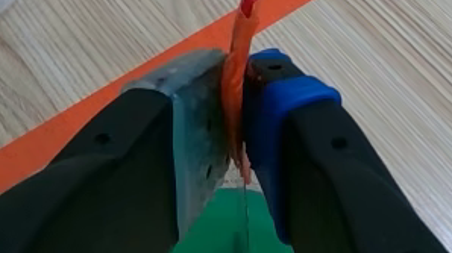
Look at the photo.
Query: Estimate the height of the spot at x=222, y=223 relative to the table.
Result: About 20 mm
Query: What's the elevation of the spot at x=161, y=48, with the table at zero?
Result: About 0 mm
